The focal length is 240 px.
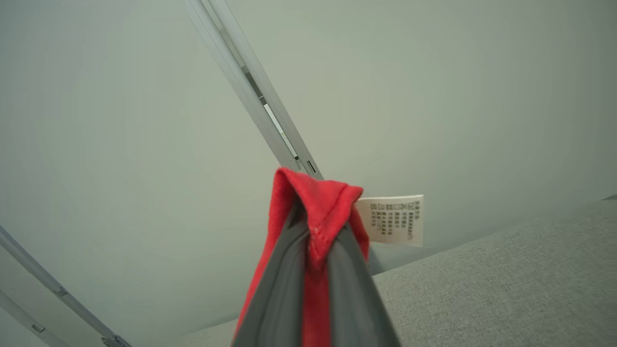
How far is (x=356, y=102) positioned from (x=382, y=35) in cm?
9.7

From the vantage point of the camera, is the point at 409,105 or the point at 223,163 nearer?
the point at 409,105

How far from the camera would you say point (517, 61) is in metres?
0.342

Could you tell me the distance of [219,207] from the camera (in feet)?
1.549

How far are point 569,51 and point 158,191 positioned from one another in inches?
29.13

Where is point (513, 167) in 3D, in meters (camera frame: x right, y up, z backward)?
(0.346, 0.006, -0.395)

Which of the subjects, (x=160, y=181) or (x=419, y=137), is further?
(x=160, y=181)

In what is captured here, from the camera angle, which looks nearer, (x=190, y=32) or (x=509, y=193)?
(x=190, y=32)

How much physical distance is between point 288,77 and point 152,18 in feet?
0.720

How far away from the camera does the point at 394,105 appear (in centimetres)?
36.5

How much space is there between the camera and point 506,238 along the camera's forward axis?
310 mm

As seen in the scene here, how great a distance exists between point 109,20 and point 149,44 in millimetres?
88

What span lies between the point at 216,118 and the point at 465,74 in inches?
15.71

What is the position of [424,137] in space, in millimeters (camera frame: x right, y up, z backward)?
(185, 55, -379)

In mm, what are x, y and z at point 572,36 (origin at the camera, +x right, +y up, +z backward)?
(396, 203, -333)

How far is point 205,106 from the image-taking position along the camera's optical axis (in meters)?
0.395

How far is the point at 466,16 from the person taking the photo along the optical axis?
324 mm

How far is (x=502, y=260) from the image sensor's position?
11.16 inches

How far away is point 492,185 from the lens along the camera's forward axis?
40.4 cm

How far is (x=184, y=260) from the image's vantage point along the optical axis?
546 mm

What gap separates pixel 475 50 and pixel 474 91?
0.189ft
